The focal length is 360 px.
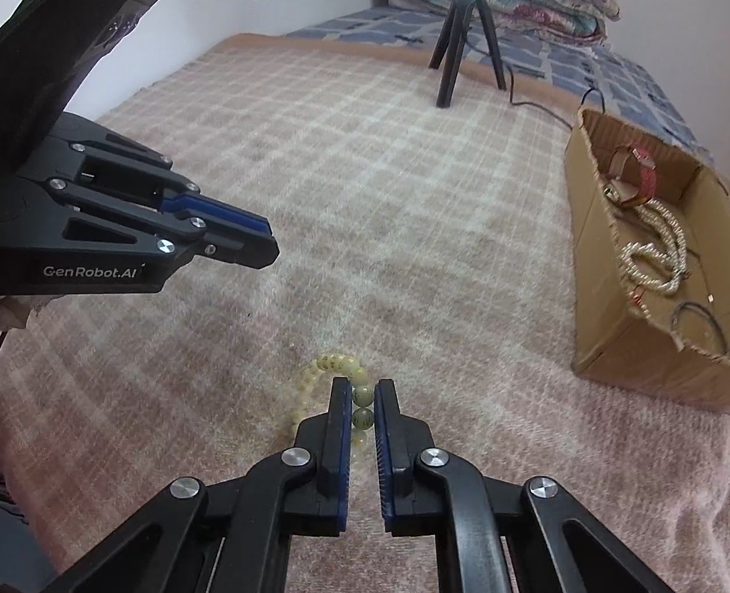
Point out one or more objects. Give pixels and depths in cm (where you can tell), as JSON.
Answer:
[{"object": "plaid-blanketed bed", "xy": [411, 180], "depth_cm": 27.7}, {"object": "pale yellow-green bead bracelet", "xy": [336, 365]}]

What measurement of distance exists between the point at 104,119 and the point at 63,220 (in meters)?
0.509

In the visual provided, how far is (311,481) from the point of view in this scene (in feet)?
0.244

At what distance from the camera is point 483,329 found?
7.79 inches

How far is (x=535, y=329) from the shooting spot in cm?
19.7

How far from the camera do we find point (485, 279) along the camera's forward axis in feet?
0.716

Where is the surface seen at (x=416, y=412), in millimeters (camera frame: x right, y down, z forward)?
(26, 58, 171)

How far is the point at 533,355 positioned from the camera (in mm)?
187

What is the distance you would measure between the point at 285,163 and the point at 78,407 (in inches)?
9.94

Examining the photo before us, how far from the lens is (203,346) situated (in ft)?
0.630

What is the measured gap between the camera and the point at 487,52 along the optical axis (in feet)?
1.952

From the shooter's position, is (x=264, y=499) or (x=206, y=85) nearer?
(x=264, y=499)

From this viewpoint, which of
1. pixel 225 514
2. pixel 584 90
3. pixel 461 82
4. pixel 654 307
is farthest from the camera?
pixel 584 90

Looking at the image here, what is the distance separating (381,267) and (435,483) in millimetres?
163

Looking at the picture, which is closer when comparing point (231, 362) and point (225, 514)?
point (225, 514)

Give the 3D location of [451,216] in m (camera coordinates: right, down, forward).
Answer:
(0.063, -0.058, 0.251)

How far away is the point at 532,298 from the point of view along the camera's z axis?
20.9cm

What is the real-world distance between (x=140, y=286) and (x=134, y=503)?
5.00 inches
